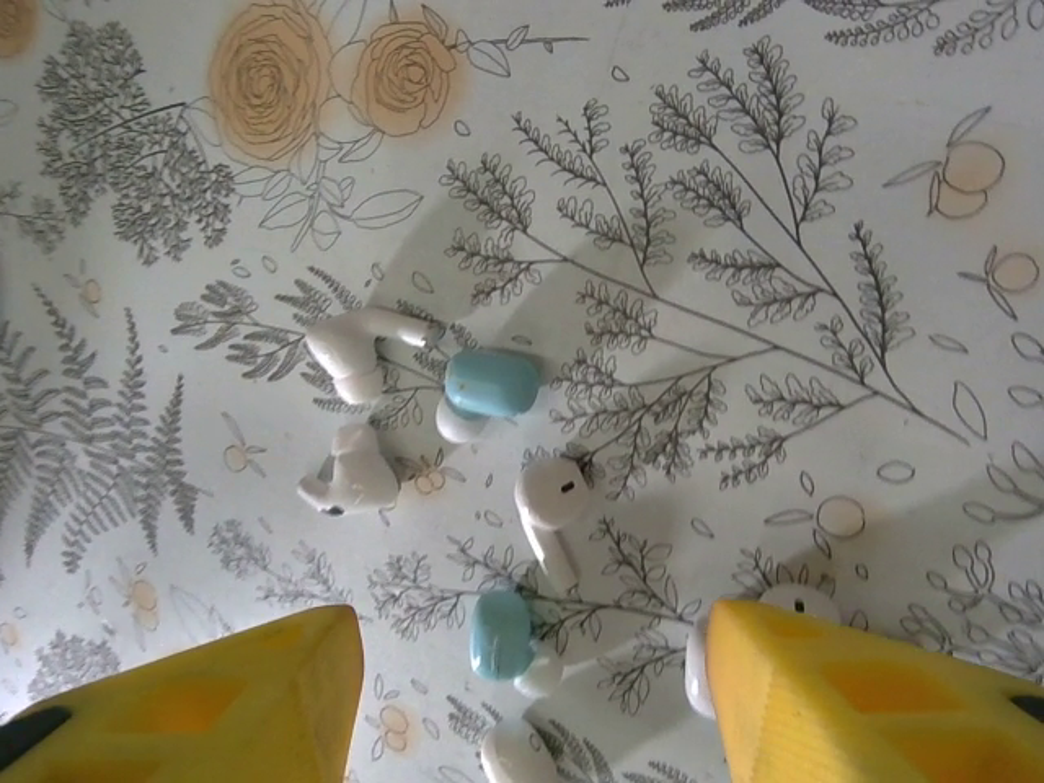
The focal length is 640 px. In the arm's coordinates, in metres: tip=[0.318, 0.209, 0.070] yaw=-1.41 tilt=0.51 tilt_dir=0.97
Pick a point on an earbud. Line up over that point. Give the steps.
Earbud: at (338, 341)
Going straight down, the gripper lands at: (624, 524)
Gap right in the image ≈ -0.066 m
Gap up in the image ≈ 0.043 m
Image right, in the arm's axes = (cos(yaw), sin(yaw)) = (cos(-1.41), sin(-1.41)) = (0.160, -0.987)
Image up, in the arm's axes = (-sin(yaw), cos(yaw)) = (0.987, 0.160)
Move = gap right × image right + gap up × image up = -0.066 × (0.160, -0.987) + 0.043 × (0.987, 0.160) = (0.032, 0.072) m
Goal = tip + move = (0.318, 0.209) + (0.032, 0.072) = (0.350, 0.281) m
Distance to move = √(0.032² + 0.072²) = 0.079 m
Lined up to begin with (within 0.02 m)? 0.079 ≥ 0.02, so no
